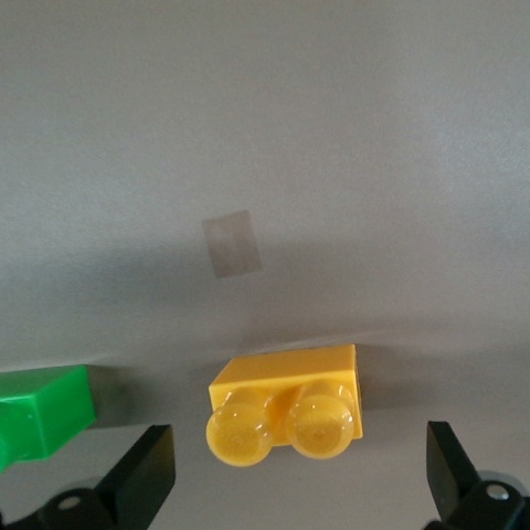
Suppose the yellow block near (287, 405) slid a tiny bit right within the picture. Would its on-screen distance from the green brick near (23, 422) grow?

yes

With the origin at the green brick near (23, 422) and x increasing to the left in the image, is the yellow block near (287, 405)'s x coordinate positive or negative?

negative

